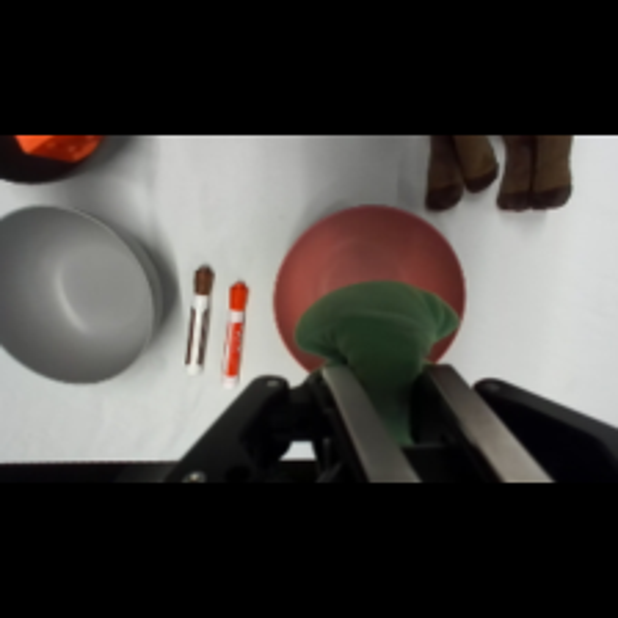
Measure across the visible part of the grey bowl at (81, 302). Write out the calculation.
True size ≈ 17.2 cm
Edge pixels: (81, 213), (81, 382)
Size in the image = 382 - 213 = 169 px
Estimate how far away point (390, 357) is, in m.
0.122
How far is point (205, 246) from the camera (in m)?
0.359
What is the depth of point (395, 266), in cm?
34.3
